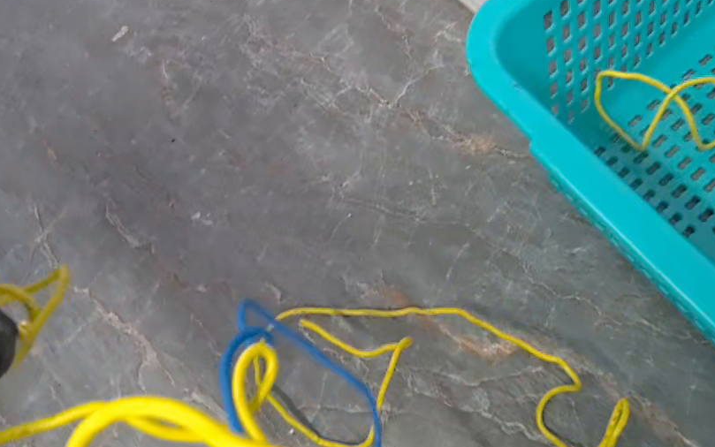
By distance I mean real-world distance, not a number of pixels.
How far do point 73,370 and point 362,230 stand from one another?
170 mm

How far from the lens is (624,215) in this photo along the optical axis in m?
0.202

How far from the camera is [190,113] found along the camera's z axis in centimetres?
39.8

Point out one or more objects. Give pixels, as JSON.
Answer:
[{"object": "yellow cable", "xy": [156, 416]}]

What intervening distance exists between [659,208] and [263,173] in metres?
0.229

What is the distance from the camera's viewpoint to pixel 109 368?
339mm

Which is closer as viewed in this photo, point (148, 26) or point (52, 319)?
point (52, 319)

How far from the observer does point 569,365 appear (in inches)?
11.25

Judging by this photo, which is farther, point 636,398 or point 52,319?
point 52,319

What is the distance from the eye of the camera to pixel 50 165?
1.327ft

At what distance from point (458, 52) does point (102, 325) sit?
10.17 inches

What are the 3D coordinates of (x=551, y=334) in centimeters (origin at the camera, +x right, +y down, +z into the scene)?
(10.0, 5.2, 29.4)

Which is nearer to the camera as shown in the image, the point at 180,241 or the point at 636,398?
the point at 636,398

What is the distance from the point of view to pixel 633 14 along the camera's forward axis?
0.297 metres

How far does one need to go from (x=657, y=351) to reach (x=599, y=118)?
125 mm

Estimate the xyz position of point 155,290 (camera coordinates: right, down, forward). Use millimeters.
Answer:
(-111, 34, 352)

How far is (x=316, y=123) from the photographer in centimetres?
37.5

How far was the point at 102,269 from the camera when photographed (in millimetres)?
364
